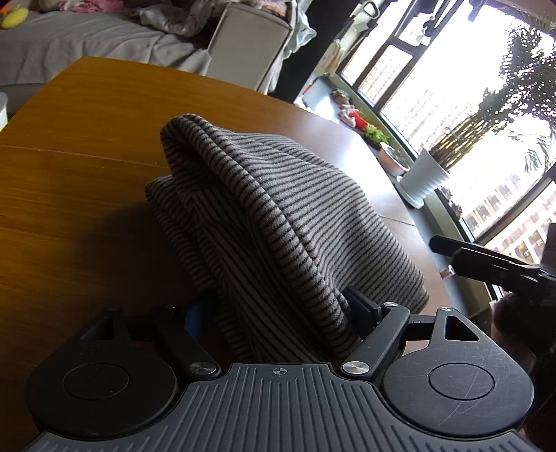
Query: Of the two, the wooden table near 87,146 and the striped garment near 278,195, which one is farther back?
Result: the wooden table
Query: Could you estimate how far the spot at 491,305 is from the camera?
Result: 48.4 in
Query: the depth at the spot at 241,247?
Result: 4.8 in
